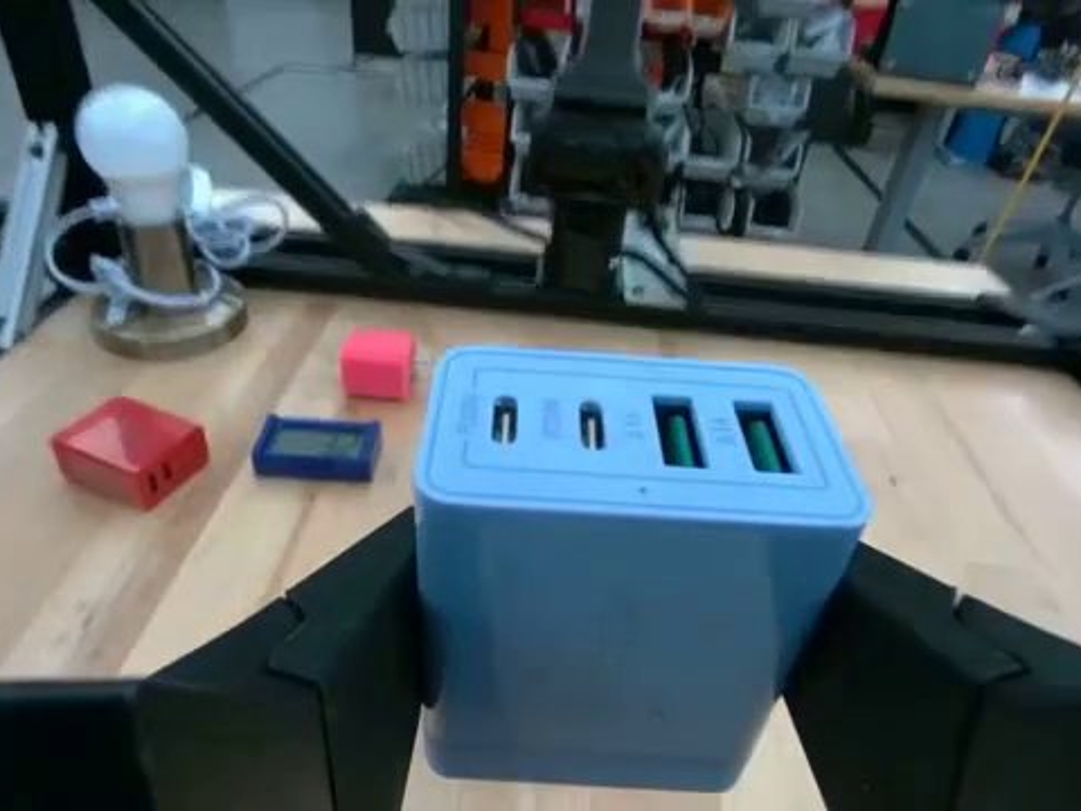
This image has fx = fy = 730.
Imagine someone sliding the red charger block at x=129, y=451 over to the adapter. Right or left, in the image?
[A] left [B] right
B
Tell me: is the red charger block at x=129, y=451 closer to or farther from the camera than the adapter?
[A] farther [B] closer
A
Can you confirm whether the red charger block at x=129, y=451 is wider than 3.3 centimetres?
[A] Yes [B] No
A
